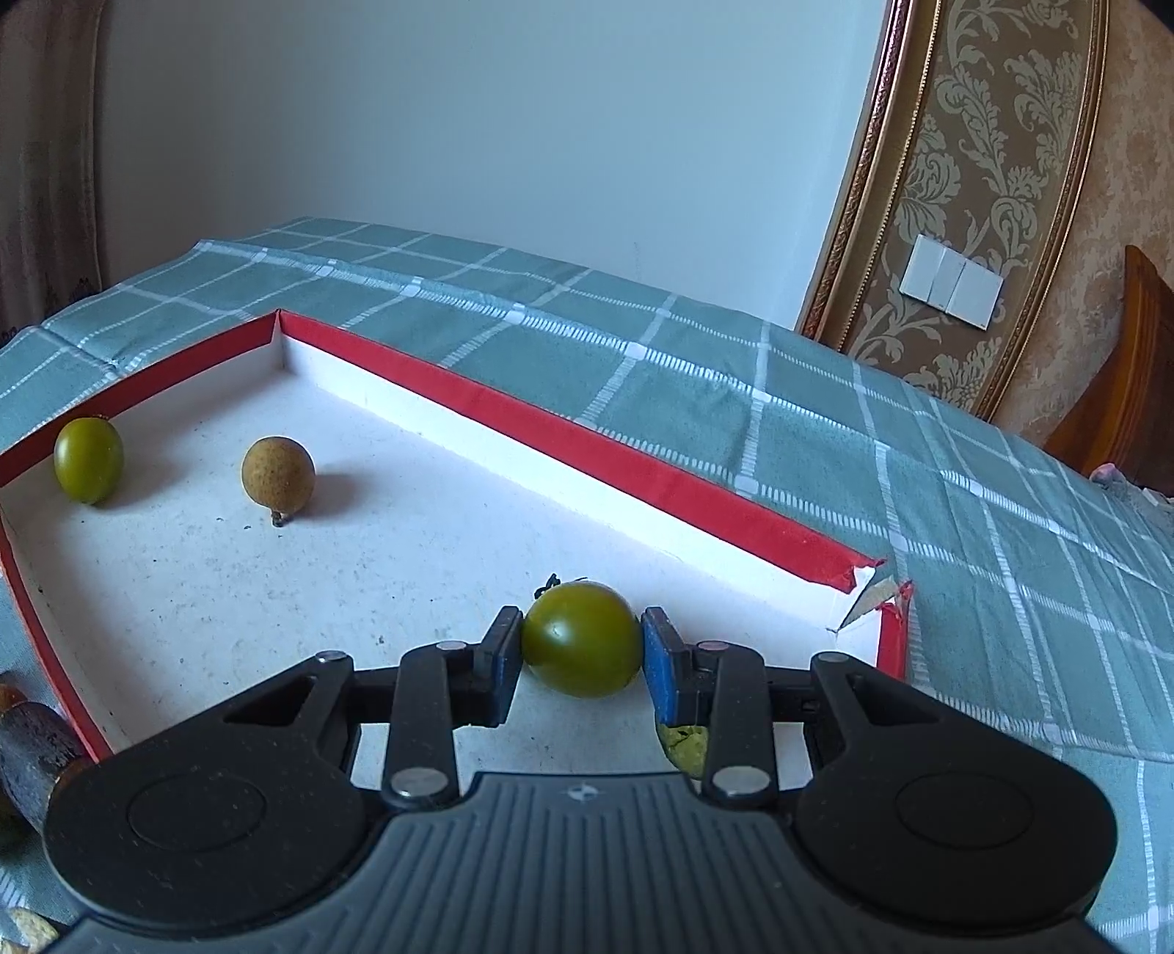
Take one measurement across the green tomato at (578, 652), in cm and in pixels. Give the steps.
Physical size ≈ 3.0 cm
Opposite edges: (565, 694), (602, 584)
Size in the image = √((602 - 565)² + (694 - 584)²) = 116 px
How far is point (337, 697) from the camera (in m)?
0.07
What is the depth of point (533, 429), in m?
0.22
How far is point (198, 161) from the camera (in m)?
0.61
